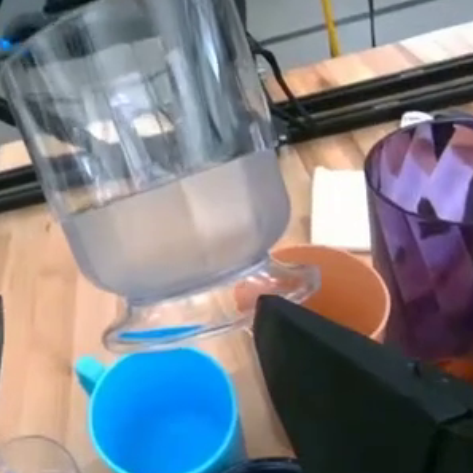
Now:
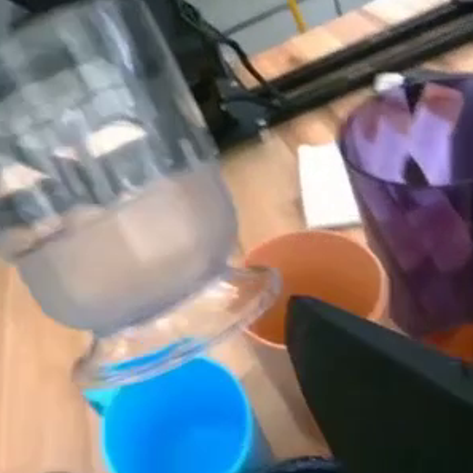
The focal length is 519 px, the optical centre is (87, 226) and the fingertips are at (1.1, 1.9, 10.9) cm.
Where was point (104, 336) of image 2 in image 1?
[141, 304]
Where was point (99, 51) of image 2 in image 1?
[181, 29]
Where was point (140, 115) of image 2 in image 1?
[212, 96]
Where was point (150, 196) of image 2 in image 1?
[217, 173]
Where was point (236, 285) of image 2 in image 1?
[274, 277]
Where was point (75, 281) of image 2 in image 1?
[132, 244]
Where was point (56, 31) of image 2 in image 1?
[144, 2]
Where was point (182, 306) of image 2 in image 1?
[219, 287]
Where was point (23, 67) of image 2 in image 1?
[104, 33]
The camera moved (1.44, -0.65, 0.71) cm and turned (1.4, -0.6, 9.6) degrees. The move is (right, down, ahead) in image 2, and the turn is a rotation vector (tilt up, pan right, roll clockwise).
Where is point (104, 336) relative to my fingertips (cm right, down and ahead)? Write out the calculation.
Match in image 1: (141, 304)
Lens distortion: small
With the camera's turn undone = (141, 304) rotated by (-1.4, 0.6, -9.6) degrees = (160, 306)
Shift in x = 160 - 104 = 56 px
Pixels from centre = 160 - 87 = 73 px
Depth = (focal length × move right - pixels from centre × move ahead) / shift = (519 × 1.44 - 73 × 0.71) / 56 = (747.36 - 51.83) / 56 = 695.53 / 56 = 12.4 cm
Right of the camera = (x - centre x) × depth / focal length = (104 - 87) × 12.4 / 519 = 0.4 cm
Down from the camera = (y - centre y) × depth / focal length = (336 - 226) × 12.4 / 519 = 2.6 cm
From the fingertips = (right, down, depth) - fingertips = (0.4, 2.6, 12.4) - (1.1, 1.9, 10.9) = (-0.7, 0.7, 1.5) cm
Between the fingers? maybe
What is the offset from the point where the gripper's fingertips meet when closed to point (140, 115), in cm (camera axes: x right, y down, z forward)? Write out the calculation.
Match in image 1: (212, 96)
Lens distortion: small
With the camera's turn undone = (212, 96) rotated by (-1.4, 0.6, -9.6) degrees = (195, 90)
Shift in x = 195 - 140 = 55 px
Pixels from centre = 195 - 87 = 108 px
Depth = (focal length × move right - pixels from centre × move ahead) / shift = (519 × 1.44 - 108 × 0.71) / 55 = (747.36 - 76.68) / 55 = 670.68 / 55 = 12.2 cm
Right of the camera = (x - centre x) × depth / focal length = (140 - 87) × 12.2 / 519 = 1.2 cm
Down from the camera = (y - centre y) × depth / focal length = (115 - 226) × 12.2 / 519 = -2.6 cm
From the fingertips = (right, down, depth) - fingertips = (1.2, -2.6, 12.2) - (1.1, 1.9, 10.9) = (0.1, -4.5, 1.3) cm
Between the fingers? no
